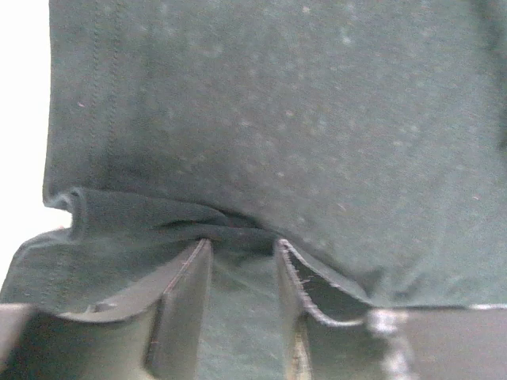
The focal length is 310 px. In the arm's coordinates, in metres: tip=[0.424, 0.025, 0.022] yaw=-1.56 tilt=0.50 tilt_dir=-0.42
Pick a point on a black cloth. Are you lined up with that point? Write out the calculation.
Black cloth: at (335, 127)
Going straight down, the gripper lands at: (239, 237)
Error right in the picture ≈ 0.048 m
Error up in the picture ≈ 0.052 m
Picture right, in the arm's axes = (cos(yaw), sin(yaw)) = (cos(-1.56), sin(-1.56)) = (0.011, -1.000)
Picture up, in the arm's axes = (-sin(yaw), cos(yaw)) = (1.000, 0.011)
Move = error right × picture right + error up × picture up = 0.048 × (0.011, -1.000) + 0.052 × (1.000, 0.011) = (0.053, -0.047) m
Target = tip + move = (0.424, 0.025) + (0.053, -0.047) = (0.477, -0.022) m
Distance to move = √(0.053² + (-0.047)²) = 0.071 m
Lined up (within 0.02 m)? 0.071 ≥ 0.02, so no
